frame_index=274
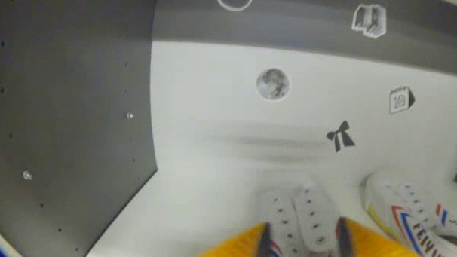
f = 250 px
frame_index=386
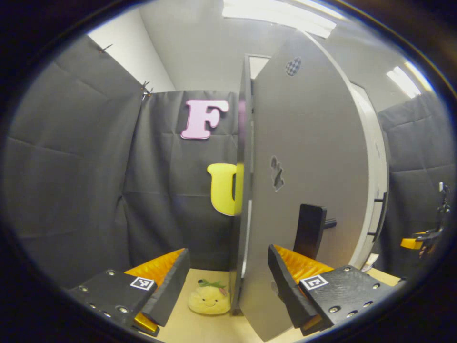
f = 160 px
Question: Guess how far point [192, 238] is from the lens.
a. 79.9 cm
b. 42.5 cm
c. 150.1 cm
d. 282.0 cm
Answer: a

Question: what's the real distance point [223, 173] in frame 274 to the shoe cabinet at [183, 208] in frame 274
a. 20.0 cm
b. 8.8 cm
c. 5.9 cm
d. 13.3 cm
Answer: b

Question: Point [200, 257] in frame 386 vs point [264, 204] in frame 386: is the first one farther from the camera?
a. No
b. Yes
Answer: b

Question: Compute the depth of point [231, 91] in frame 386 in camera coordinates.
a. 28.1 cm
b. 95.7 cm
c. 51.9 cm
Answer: b

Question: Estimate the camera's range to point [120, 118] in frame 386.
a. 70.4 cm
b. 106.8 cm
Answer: a

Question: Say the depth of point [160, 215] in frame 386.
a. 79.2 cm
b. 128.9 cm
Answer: a

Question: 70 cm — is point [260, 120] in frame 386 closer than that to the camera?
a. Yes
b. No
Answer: a

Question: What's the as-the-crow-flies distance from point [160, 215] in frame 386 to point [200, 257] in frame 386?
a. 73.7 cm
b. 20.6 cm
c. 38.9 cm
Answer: c

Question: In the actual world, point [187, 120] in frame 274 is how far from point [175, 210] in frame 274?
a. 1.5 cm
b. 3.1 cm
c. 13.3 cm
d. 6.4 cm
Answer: c

